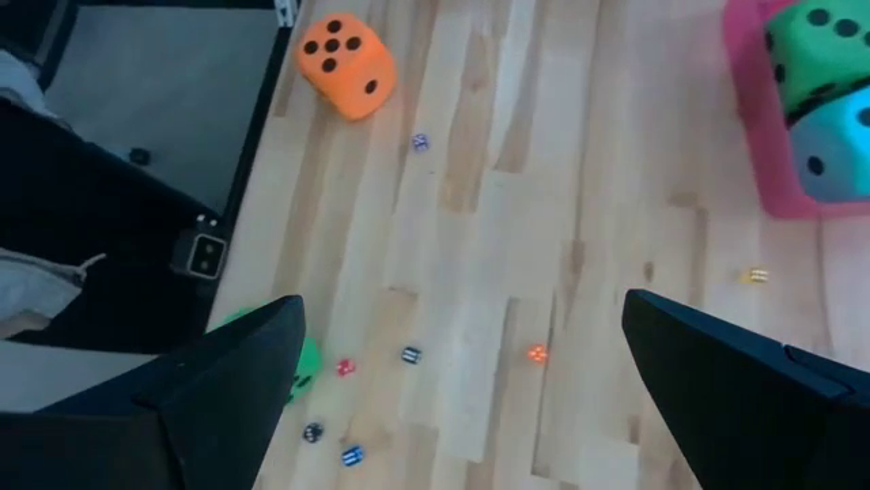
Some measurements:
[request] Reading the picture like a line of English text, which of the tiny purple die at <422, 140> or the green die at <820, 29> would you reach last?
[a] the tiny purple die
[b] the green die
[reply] b
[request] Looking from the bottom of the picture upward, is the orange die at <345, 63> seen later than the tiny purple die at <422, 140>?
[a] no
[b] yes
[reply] b
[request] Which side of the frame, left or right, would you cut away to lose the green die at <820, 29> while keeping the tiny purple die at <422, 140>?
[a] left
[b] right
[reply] b
